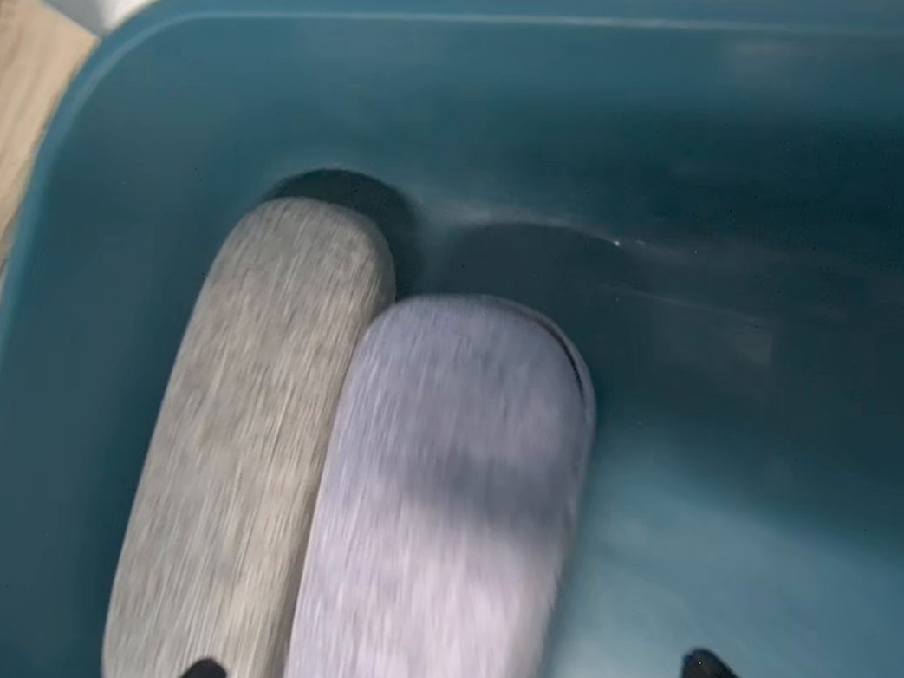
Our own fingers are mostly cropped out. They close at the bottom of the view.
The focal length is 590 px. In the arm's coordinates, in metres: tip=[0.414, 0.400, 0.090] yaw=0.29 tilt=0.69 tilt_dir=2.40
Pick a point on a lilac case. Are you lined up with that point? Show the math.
Lilac case: pixel (436, 525)
Where the gripper would land if lowered straight down: (502, 605)
Gap right in the image: about -0.014 m
Gap up in the image: about 0.015 m
Image right, in the arm's axes = (cos(yaw), sin(yaw)) = (cos(0.29), sin(0.29)) = (0.958, 0.286)
Image up, in the arm's axes = (-sin(yaw), cos(yaw)) = (-0.286, 0.958)
Move = gap right * image right + gap up * image up = -0.014 * (0.958, 0.286) + 0.015 * (-0.286, 0.958) = (-0.018, 0.010) m
Target = tip + move = (0.414, 0.400) + (-0.018, 0.010) = (0.396, 0.410) m
Length of the move = sqrt((-0.018)^2 + 0.010^2) = 0.021 m
Lined up (within 0.02 m)? 0.021 >= 0.02, so no
